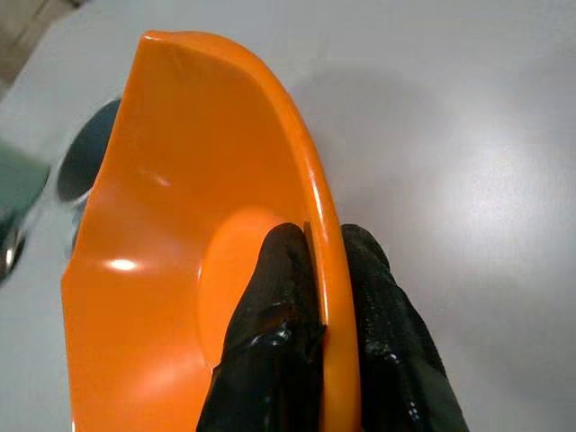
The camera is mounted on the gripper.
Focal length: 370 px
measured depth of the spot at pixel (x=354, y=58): 25.6 centimetres.
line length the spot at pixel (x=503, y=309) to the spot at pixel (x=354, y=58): 18.9 centimetres.
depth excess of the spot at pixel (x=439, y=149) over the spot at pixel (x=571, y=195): 4.2 centimetres.
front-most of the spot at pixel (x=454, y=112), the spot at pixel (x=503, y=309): The spot at pixel (x=503, y=309).
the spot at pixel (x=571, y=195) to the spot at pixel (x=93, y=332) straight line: 23.4 centimetres.
